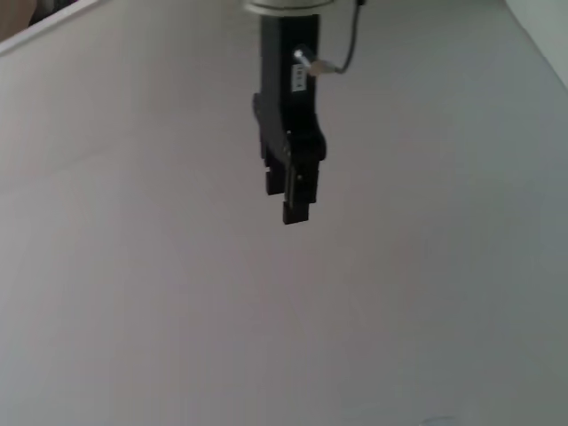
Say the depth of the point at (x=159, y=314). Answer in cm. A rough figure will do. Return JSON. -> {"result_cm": 69}
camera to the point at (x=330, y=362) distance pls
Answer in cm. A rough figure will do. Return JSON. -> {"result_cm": 62}
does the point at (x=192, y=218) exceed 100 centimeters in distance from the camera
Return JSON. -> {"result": false}
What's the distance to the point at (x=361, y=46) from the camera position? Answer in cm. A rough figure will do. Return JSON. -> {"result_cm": 79}
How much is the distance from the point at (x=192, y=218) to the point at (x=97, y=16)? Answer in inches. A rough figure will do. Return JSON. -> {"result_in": 17}
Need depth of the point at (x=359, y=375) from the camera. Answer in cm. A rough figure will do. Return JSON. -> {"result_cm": 60}
